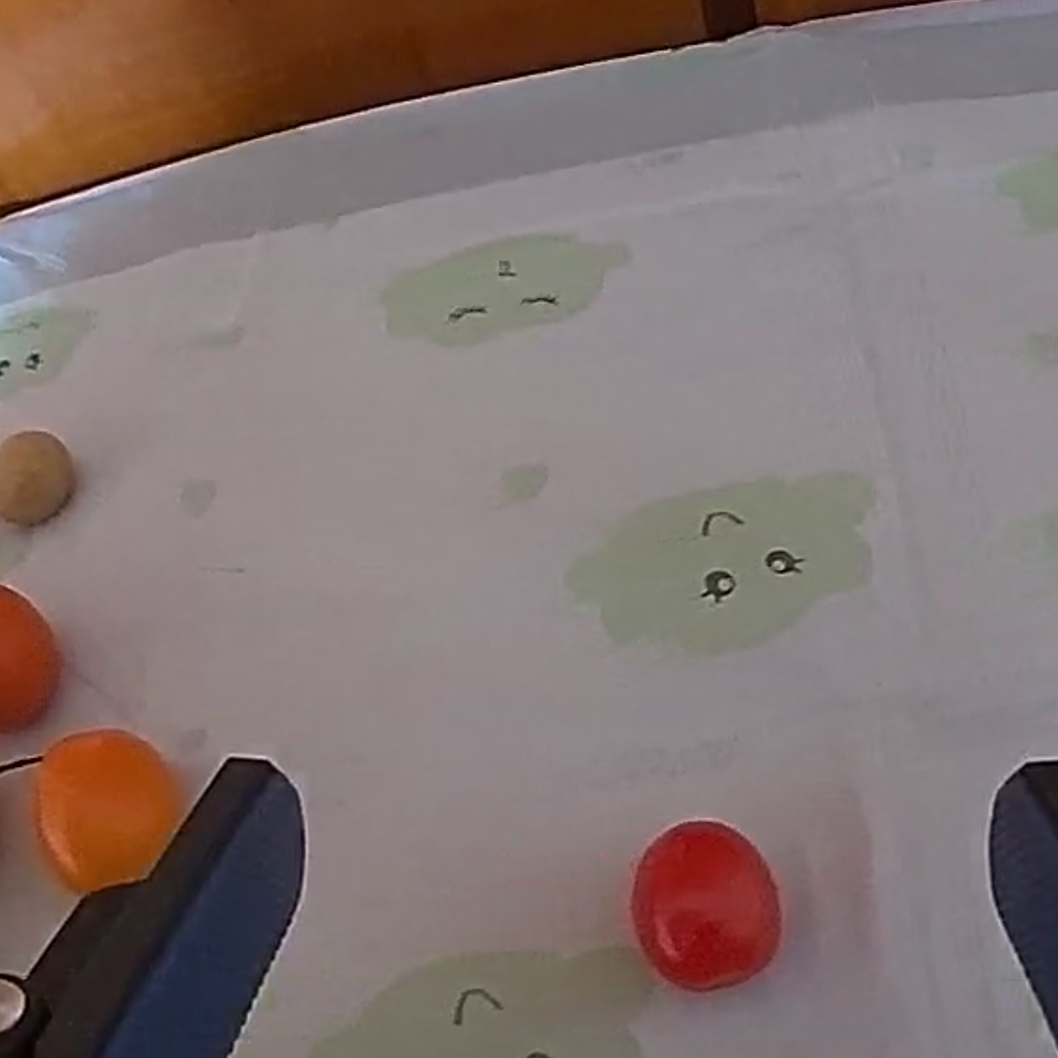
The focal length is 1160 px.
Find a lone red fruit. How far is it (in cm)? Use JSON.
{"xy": [708, 906], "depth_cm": 18.9}
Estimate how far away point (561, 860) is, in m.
0.219
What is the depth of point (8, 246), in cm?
40.9
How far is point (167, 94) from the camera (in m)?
0.419
